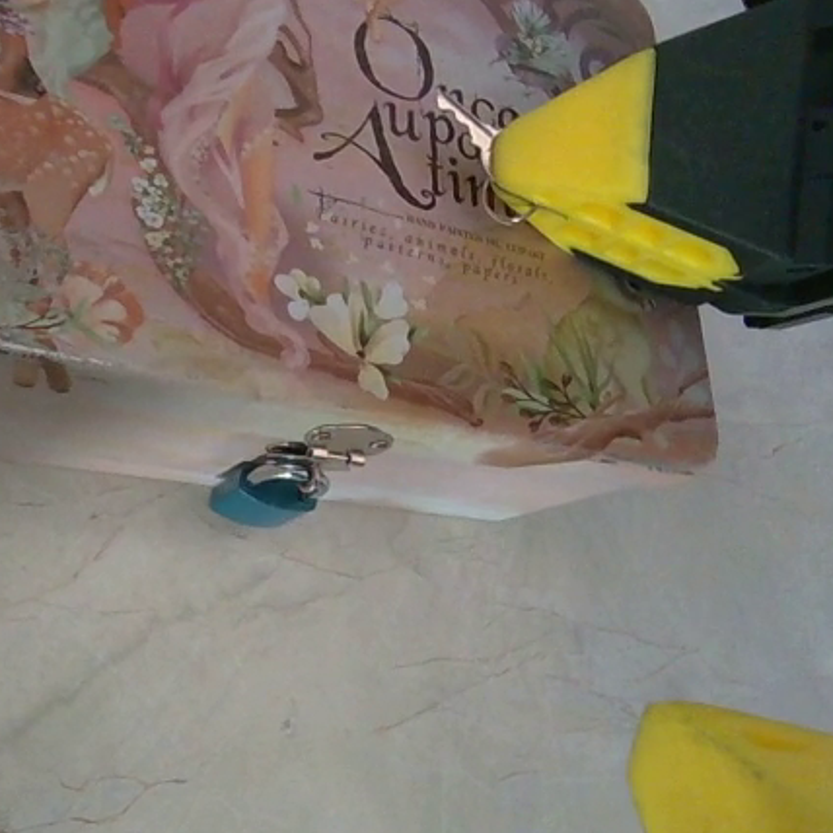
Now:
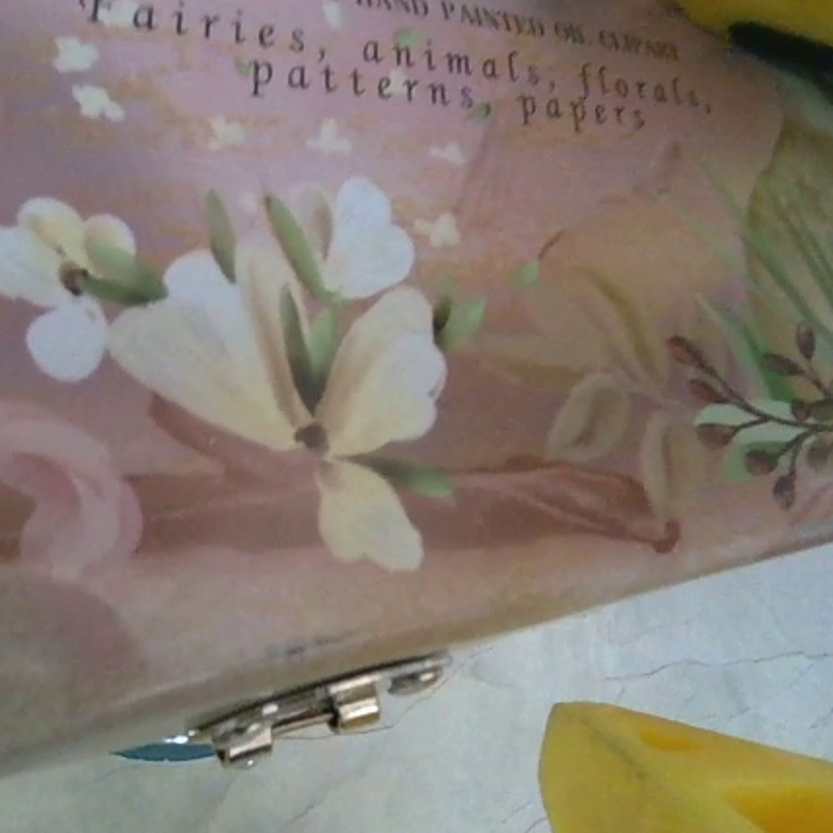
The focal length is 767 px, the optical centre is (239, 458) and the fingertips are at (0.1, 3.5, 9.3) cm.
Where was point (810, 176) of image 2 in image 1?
[595, 318]
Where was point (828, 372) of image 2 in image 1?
[573, 393]
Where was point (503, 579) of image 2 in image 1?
[412, 413]
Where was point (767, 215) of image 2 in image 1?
[566, 328]
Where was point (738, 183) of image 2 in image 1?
[555, 313]
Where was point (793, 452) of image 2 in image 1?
[543, 415]
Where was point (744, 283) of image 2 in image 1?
[543, 351]
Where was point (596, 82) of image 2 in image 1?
[499, 263]
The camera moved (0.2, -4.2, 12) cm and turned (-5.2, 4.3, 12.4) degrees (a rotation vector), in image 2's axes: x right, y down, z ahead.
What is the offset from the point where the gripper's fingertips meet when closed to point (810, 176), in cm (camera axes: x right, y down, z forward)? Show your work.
In image 1: (595, 318)
Lens distortion: small
Corrected for the turn = (595, 318) rotated by (5.2, -4.3, -12.4) degrees = (490, 183)
Parallax in x = 490 − 810 = -320 px
Pixels from centre = 490 − 239 = 251 px
Depth = (focal length × move right − pixels from centre × move ahead) ÷ parallax = (767 × 0.2 − 251 × 12) ÷ (-320) = (153.4 − 3012) ÷ (-320) = -2858.6 ÷ (-320) = 8.9 cm
Right of the camera = (x − centre x) × depth ÷ focal length = (810 − 239) × 8.9 ÷ 767 = 6.6 cm
Down from the camera = (y − centre y) × depth ÷ focal length = (176 − 458) × 8.9 ÷ 767 = -3.3 cm
From the fingertips = (right, down, depth) − fingertips = (6.6, -3.3, 8.9) − (0.1, 3.5, 9.3) = (6.5, -6.8, -0.4) cm
Between the fingers? no
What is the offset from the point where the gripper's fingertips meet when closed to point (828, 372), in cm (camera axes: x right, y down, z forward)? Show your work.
In image 1: (573, 393)
Lens distortion: small
Corrected for the turn = (573, 393) rotated by (5.2, -4.3, -12.4) degrees = (483, 262)
Parallax in x = 483 − 828 = -345 px
Pixels from centre = 483 − 239 = 244 px
Depth = (focal length × move right − pixels from centre × move ahead) ÷ parallax = (767 × 0.2 − 244 × 12) ÷ (-345) = (153.4 − 2928) ÷ (-345) = -2774.6 ÷ (-345) = 8.0 cm
Right of the camera = (x − centre x) × depth ÷ focal length = (828 − 239) × 8.0 ÷ 767 = 6.1 cm
Down from the camera = (y − centre y) × depth ÷ focal length = (372 − 458) × 8.0 ÷ 767 = -0.9 cm
From the fingertips = (right, down, depth) − fingertips = (6.1, -0.9, 8.0) − (0.1, 3.5, 9.3) = (6.0, -4.4, -1.3) cm
Between the fingers? no
